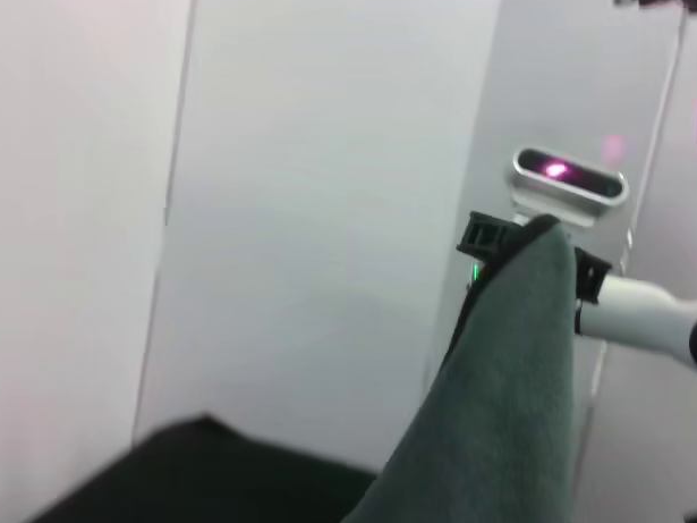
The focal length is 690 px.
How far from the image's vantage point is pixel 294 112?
0.893 m

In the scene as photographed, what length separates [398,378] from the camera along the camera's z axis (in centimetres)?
91.1

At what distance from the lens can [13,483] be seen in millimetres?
738

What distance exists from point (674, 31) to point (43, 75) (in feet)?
3.778

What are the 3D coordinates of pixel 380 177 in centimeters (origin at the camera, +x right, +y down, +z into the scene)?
(4.1, -10.9, 89.2)

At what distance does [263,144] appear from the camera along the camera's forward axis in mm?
900

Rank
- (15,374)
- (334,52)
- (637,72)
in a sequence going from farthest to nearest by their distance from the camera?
(637,72) > (334,52) > (15,374)

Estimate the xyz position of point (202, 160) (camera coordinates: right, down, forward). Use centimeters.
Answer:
(-19.2, -13.3, 90.5)

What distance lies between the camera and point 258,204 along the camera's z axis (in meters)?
0.908

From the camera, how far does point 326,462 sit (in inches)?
34.62

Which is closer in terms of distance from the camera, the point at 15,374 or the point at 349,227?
the point at 15,374

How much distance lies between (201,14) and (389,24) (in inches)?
9.44

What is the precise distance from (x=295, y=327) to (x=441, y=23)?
0.430 metres

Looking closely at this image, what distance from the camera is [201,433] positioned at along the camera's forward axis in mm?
898

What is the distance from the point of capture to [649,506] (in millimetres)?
1414

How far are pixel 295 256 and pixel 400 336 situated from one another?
0.174m

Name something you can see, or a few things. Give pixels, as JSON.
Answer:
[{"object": "hanging towel", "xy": [506, 399]}]

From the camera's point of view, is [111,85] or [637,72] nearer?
[111,85]
